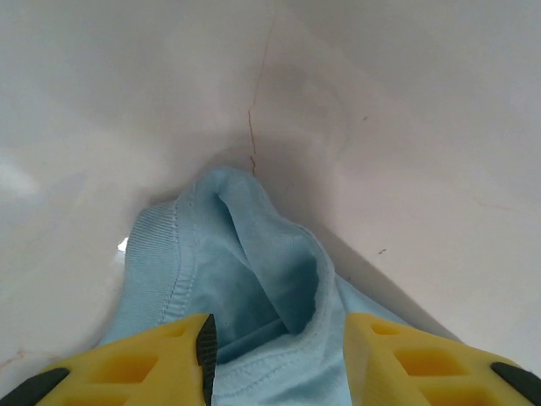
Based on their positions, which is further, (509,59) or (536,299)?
(536,299)

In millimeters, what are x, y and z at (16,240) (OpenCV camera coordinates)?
(-102, 15, 137)

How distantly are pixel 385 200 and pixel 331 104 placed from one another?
0.143 ft

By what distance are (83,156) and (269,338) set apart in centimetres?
10.1

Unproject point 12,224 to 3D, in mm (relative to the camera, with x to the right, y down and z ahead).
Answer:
(-102, 8, 136)

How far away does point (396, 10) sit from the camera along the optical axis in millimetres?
118

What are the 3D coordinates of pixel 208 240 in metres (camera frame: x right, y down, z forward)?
(-0.023, 0.014, 0.130)

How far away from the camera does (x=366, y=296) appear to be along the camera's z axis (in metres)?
0.142

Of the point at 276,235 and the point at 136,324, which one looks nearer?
the point at 276,235

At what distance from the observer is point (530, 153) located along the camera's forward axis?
0.134m

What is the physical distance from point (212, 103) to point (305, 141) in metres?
0.037

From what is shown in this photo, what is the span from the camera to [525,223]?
0.466 ft

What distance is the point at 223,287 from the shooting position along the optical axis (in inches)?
5.50

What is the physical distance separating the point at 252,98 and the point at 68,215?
0.085 m

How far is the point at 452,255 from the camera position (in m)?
0.145

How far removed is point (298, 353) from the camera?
0.405 ft

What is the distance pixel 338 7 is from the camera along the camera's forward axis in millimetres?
117

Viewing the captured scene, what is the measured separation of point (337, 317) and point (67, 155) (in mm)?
119

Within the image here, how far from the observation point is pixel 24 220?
13.5 cm

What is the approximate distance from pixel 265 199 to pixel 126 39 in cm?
7.3

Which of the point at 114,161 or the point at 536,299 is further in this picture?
the point at 536,299
